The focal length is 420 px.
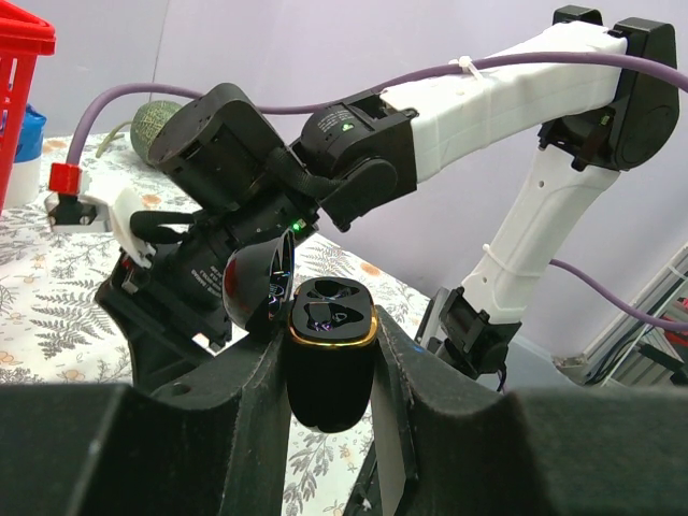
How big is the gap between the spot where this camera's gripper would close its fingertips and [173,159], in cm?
14.9

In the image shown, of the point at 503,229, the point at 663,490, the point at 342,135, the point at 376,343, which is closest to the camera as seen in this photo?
the point at 663,490

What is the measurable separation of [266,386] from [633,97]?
0.376 m

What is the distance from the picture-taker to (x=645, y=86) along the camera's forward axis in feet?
1.048

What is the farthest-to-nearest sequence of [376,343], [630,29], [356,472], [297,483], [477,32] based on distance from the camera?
1. [477,32]
2. [356,472]
3. [630,29]
4. [376,343]
5. [297,483]

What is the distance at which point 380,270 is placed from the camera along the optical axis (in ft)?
2.640

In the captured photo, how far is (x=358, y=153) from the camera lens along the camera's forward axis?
0.272 meters

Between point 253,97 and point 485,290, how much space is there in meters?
0.610

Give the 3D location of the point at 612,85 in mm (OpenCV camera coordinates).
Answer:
(216, -138, 325)

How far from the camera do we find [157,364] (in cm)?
30.7

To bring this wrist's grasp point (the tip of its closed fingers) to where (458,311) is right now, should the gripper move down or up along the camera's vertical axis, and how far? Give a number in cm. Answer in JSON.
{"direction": "down", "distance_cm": 4.1}

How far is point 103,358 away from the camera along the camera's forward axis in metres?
0.403

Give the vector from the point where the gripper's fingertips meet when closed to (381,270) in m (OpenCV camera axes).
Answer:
(0.088, -0.002, 0.657)

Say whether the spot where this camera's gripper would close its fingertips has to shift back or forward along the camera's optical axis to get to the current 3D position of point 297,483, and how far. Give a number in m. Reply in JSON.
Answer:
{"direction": "back", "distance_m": 0.066}

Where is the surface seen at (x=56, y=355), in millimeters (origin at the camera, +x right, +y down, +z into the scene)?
(-258, 86, 385)

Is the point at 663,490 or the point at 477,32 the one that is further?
the point at 477,32

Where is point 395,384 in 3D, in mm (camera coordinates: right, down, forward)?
(12, 24, 82)

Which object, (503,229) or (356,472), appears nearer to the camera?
(356,472)

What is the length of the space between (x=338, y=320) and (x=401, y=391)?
4.4 cm

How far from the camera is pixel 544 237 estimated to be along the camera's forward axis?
0.415 m

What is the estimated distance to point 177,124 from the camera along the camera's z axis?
0.839 feet

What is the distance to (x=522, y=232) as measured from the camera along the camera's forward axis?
42.2 centimetres

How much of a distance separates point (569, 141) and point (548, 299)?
1.502ft

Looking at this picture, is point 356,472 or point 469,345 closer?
point 356,472

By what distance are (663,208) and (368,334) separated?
0.747 metres

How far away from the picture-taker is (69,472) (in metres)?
0.031

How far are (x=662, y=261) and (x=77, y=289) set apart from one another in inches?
33.17
